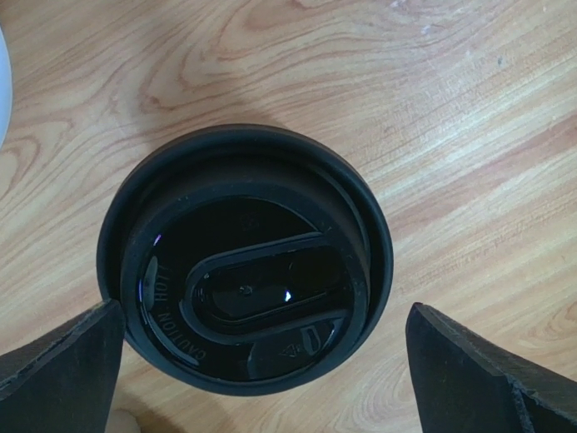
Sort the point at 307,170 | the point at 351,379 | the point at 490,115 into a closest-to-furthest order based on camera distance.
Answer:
the point at 307,170 < the point at 490,115 < the point at 351,379

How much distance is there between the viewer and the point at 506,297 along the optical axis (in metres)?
0.28

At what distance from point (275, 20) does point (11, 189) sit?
0.455 feet

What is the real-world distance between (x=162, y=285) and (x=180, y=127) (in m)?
0.11

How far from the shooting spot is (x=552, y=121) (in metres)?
0.25

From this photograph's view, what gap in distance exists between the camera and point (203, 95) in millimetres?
232

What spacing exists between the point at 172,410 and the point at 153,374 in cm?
2.7

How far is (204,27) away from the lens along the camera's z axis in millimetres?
222

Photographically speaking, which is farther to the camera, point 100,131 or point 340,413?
point 340,413

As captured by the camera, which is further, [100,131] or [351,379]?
[351,379]

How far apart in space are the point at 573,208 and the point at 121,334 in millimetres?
221

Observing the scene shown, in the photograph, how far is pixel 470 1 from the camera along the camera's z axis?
8.90 inches

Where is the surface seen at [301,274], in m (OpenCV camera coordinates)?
(0.004, 0.016, 0.148)

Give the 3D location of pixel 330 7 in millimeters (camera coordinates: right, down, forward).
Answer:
(16, -84, 223)

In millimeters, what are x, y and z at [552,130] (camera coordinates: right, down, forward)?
(118, -38, 248)

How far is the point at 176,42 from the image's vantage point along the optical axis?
22.3 cm

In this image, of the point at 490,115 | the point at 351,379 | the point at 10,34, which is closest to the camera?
the point at 10,34

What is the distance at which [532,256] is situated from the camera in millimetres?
271

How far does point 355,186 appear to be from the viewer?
0.496ft

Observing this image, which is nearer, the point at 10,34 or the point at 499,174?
the point at 10,34

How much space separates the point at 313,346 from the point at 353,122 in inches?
4.63

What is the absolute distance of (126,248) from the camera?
0.463 ft

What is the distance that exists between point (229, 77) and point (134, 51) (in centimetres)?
4.0
